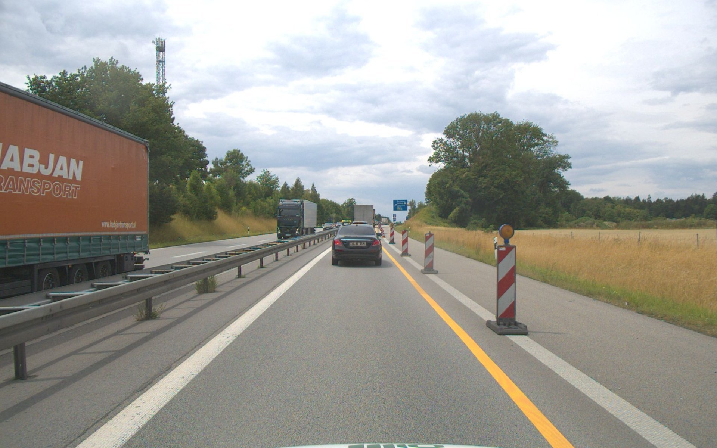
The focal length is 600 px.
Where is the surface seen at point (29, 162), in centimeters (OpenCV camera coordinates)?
(-632, -105, 1139)

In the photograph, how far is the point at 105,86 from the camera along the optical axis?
46.1 m

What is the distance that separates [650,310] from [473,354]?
204 inches

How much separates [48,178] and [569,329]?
33.1ft

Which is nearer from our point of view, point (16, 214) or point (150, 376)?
point (150, 376)

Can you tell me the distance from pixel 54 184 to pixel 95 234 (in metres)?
2.13

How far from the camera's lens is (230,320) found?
9562mm

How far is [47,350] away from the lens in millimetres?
8137

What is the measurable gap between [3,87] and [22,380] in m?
6.18

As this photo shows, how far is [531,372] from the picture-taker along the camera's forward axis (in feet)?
20.7

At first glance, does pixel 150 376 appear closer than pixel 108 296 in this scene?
Yes

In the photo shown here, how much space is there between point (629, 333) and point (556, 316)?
1.57 metres

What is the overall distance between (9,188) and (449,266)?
14.1 meters

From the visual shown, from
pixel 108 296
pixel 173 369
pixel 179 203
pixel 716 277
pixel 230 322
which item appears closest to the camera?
pixel 173 369

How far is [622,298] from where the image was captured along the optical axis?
1227cm

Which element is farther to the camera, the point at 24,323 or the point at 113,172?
the point at 113,172

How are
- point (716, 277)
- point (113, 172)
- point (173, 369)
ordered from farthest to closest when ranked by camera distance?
point (716, 277) → point (113, 172) → point (173, 369)

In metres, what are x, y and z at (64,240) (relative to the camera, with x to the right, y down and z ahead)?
(-6.32, 0.40, 12.72)

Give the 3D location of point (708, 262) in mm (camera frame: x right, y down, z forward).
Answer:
(12423, 1440, 21788)

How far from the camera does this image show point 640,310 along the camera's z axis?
1074cm

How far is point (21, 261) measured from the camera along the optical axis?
1112 cm

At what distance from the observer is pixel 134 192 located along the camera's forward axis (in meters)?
16.7

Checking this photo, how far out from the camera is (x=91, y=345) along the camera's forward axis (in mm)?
8170
